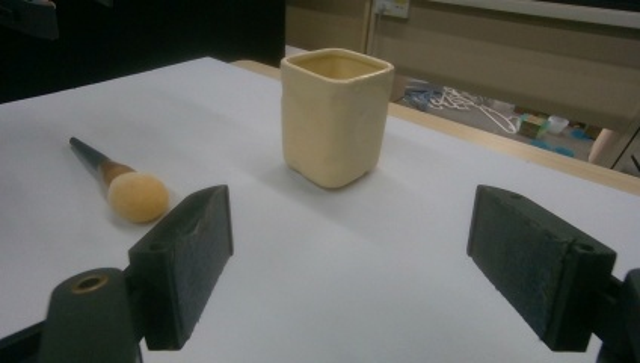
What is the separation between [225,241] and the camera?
9.6cm

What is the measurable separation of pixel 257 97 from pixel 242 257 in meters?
0.315

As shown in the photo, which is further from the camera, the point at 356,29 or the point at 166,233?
the point at 356,29

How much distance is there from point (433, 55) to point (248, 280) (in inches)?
61.94

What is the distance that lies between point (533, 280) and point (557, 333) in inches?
0.44

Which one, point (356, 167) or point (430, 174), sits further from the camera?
point (430, 174)

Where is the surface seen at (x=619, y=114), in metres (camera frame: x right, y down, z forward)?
(1.132, -0.253, 1.231)

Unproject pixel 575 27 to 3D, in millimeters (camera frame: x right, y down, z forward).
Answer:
(933, -558, 1187)

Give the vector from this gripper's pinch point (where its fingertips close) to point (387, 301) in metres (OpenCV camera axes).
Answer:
(0.037, 0.075, 0.111)

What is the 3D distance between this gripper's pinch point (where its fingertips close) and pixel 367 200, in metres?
0.202

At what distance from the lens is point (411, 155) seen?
1.253ft

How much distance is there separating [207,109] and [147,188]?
8.60 inches

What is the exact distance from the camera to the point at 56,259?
23.9cm

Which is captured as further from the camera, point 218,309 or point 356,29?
point 356,29

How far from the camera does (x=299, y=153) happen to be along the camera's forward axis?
318mm

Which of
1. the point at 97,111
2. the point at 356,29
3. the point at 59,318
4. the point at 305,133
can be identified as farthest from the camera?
the point at 356,29

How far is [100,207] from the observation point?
285 millimetres

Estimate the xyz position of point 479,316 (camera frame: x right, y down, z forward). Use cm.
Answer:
(10.6, 9.0, 21.6)

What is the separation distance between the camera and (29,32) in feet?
0.730

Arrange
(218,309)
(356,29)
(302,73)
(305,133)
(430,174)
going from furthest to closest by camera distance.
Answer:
(356,29)
(430,174)
(305,133)
(302,73)
(218,309)

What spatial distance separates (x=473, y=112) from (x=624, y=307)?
2328mm

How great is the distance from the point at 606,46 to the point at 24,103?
64.40 inches

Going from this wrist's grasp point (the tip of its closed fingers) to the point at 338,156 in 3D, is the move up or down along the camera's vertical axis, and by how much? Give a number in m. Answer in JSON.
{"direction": "up", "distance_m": 0.029}

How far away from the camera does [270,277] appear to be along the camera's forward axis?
235mm

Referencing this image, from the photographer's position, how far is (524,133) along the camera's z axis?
1908mm

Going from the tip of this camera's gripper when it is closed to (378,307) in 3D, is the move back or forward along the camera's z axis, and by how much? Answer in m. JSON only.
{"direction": "forward", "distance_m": 0.106}

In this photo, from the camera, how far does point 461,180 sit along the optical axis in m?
0.345
